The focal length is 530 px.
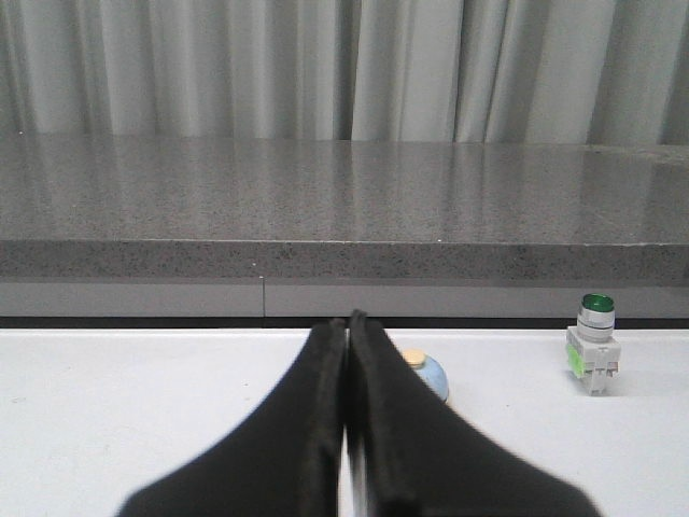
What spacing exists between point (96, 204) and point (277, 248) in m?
0.256

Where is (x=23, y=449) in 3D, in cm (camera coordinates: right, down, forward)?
(-23.3, 15.6, 38.5)

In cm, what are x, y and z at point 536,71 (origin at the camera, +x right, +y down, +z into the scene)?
(40.0, -34.1, 111.2)

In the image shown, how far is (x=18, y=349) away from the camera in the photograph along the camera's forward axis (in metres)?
0.510

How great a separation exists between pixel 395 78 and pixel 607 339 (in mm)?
770

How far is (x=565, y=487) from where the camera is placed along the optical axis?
0.060 meters

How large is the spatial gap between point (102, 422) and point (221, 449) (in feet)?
1.319

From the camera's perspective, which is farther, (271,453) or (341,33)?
(341,33)

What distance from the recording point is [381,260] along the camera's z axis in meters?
0.528

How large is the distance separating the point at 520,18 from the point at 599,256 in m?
0.662

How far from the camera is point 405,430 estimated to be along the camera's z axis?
73 millimetres

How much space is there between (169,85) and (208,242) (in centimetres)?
67.3

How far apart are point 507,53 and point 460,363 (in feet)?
2.477

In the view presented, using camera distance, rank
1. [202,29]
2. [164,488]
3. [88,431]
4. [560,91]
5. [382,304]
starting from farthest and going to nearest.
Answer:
[560,91]
[202,29]
[382,304]
[88,431]
[164,488]

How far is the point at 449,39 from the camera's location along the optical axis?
40.41 inches

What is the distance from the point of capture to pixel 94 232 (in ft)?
1.765

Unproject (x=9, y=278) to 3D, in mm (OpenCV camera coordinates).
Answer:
(-333, 43, 527)

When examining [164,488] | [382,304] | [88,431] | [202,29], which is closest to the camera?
[164,488]

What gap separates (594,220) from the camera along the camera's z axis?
59.0cm

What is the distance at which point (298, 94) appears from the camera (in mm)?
1093

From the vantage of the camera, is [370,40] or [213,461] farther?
[370,40]

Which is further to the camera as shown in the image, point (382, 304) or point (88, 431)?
point (382, 304)

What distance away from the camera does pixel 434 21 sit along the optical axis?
1.018m
